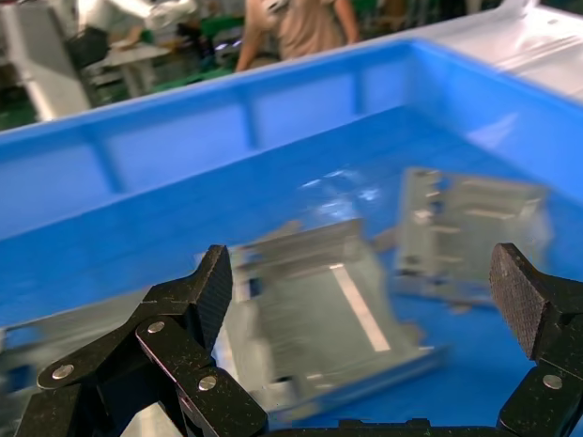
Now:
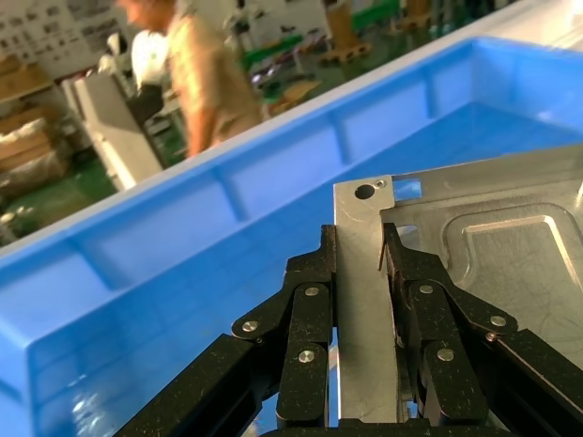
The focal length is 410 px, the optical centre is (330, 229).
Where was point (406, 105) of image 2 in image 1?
[328, 96]
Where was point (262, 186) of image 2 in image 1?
[146, 158]
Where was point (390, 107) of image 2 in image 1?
[309, 95]
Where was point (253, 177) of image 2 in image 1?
[138, 144]
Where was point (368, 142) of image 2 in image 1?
[281, 129]
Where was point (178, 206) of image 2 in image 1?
[31, 165]
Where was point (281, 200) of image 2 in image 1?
[169, 177]
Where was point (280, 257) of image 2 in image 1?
[149, 241]
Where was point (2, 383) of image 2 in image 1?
out of view
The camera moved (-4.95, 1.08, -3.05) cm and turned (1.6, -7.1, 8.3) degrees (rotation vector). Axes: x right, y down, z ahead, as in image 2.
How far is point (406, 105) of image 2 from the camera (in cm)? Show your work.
In image 1: (328, 96)
Lens distortion: small
Without the rotation = (328, 96) rotated by (-1.6, 7.1, -8.3) degrees = (360, 106)
Shift in x = 360 - 406 = -46 px
Pixels from centre = 360 - 330 = 30 px
Depth = (focal length · move right - pixels from centre · move ahead) / shift = (410 · (-4.95) - 30 · (-3.05)) / (-46) = (-2029.5 - (-91.5)) / (-46) = -1938 / (-46) = 42.1 cm
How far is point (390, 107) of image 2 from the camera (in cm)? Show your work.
In image 1: (309, 95)
Lens distortion: small
Without the rotation = (309, 95) rotated by (-1.6, 7.1, -8.3) degrees = (342, 108)
Shift in x = 342 - 390 = -48 px
Pixels from centre = 342 - 330 = 12 px
Depth = (focal length · move right - pixels from centre · move ahead) / shift = (410 · (-4.95) - 12 · (-3.05)) / (-48) = (-2029.5 - (-36.6)) / (-48) = -1992.9 / (-48) = 41.5 cm
